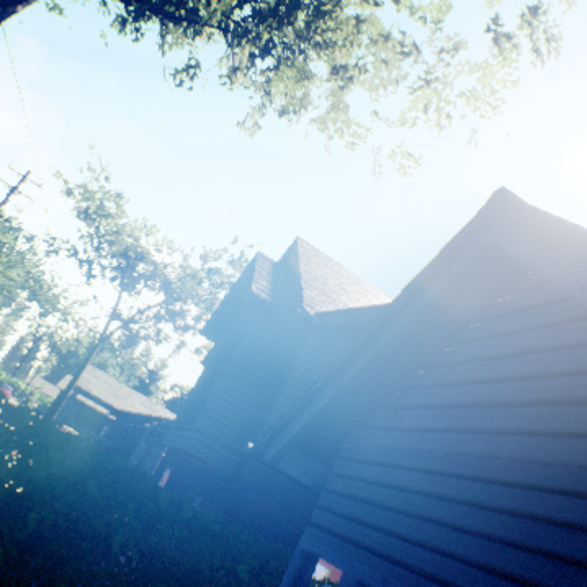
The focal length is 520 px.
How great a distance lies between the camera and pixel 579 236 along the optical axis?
298 centimetres

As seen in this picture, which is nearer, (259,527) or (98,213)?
(259,527)

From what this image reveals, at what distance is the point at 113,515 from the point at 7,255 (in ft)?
253

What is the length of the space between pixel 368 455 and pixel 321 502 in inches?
28.7

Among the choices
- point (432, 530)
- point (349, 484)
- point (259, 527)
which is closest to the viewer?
point (432, 530)

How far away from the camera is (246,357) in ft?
40.6

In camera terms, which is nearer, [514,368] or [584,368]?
[584,368]

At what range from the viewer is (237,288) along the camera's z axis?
51.5 ft

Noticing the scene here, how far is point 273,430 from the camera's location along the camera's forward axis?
5.46 metres

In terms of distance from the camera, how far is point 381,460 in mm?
4625

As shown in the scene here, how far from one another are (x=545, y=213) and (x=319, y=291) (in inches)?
438

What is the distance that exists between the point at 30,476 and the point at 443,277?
234 inches

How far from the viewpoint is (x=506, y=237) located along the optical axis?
3.82 meters

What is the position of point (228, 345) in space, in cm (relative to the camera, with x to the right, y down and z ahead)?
(-192, 151, 1499)

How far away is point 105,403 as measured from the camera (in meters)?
42.7

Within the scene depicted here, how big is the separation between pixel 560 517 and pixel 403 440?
1685mm

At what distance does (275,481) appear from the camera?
11.5 meters

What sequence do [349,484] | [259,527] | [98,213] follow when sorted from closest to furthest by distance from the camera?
[349,484]
[259,527]
[98,213]

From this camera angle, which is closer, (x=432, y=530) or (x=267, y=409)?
(x=432, y=530)

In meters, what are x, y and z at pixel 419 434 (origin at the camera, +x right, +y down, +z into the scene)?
(1.00, 1.13, 4.35)

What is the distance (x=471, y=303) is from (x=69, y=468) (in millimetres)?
5760

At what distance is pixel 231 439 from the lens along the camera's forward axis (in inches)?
466

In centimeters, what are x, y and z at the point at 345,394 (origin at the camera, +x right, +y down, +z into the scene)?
(46, 93, 487)
